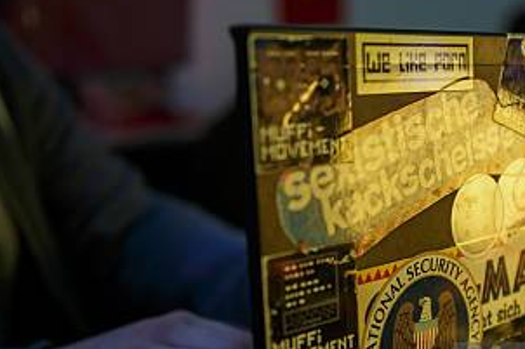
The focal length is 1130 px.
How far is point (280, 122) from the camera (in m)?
0.481
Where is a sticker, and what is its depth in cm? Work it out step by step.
Pixel: (395, 169)
Opposite edges: (282, 228), (492, 120)
Size in the image = √((492 − 282)² + (228 − 120)²) = 236 px
Real size ≈ 11.2 cm
Distance from the camera = focal length × real size / size in the image = 1130 × 11.2 / 236 = 53.6 cm
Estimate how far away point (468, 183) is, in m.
0.572
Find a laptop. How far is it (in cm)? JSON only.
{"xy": [398, 261], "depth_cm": 54.5}
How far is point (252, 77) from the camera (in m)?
0.468
